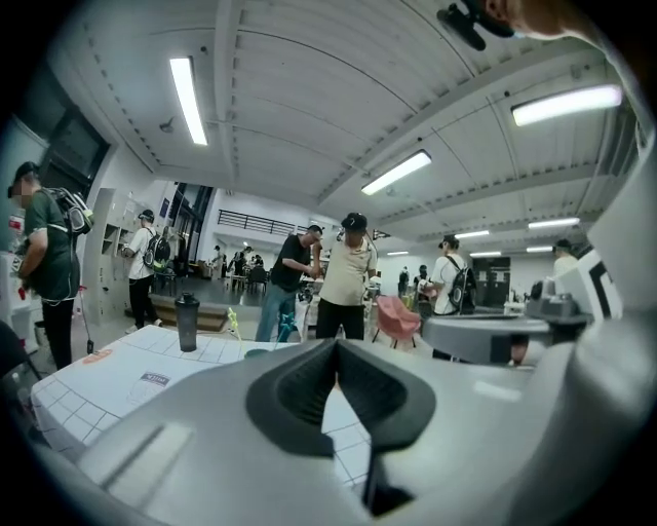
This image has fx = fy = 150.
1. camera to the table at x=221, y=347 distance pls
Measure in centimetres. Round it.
49 cm.
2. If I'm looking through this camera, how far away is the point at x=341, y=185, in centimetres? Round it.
255 cm.
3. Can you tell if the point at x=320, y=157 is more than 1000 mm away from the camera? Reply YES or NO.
YES.
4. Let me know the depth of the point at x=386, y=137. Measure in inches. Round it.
61 in.
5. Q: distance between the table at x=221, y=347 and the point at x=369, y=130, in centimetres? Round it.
236 cm.
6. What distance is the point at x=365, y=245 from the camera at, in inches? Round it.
55 in.
